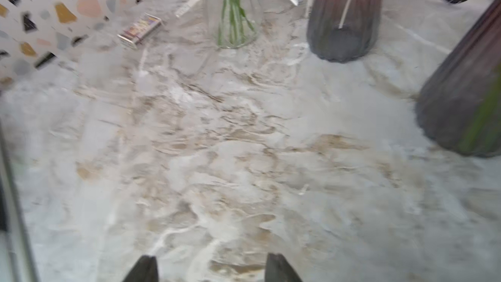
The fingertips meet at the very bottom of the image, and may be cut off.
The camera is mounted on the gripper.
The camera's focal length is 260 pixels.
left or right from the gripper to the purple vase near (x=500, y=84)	Right
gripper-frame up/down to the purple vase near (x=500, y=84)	Up: 0.6 in
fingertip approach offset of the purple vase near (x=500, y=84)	6.2 in
